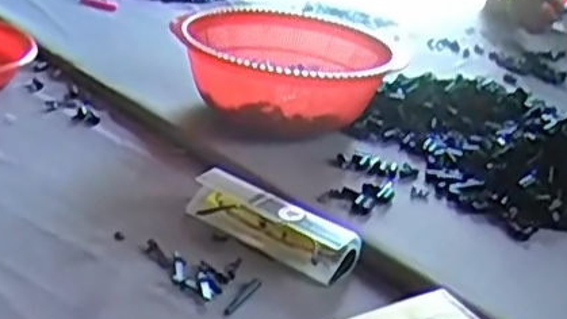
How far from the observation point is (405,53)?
1371 mm

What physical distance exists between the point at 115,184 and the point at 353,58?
38.0 cm

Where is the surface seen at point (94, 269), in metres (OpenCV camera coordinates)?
(-0.147, 0.086, 0.643)

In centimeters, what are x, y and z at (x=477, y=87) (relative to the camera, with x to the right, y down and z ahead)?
(23.6, -8.8, 104.0)

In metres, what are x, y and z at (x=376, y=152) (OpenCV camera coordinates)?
(0.099, -0.008, 0.899)

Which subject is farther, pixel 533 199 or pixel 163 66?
pixel 163 66

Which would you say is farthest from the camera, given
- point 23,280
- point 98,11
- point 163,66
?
point 98,11

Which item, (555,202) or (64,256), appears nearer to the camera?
(64,256)

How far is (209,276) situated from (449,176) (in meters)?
0.307

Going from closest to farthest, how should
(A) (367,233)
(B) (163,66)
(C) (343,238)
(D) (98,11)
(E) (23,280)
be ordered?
(E) (23,280)
(C) (343,238)
(A) (367,233)
(B) (163,66)
(D) (98,11)

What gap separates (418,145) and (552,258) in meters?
0.235

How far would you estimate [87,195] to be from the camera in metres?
0.748

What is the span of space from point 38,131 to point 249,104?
0.225 meters

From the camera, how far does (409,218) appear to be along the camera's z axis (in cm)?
78.7

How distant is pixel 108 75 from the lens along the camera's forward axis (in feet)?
3.401

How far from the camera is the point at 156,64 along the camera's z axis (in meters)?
1.046

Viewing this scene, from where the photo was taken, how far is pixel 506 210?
2.593 ft

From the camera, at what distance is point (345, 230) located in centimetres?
69.0

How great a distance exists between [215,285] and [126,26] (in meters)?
0.657

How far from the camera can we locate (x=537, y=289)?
69.4cm

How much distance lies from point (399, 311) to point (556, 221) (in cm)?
25.5

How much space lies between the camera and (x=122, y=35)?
1.173m

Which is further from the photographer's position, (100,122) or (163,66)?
(163,66)
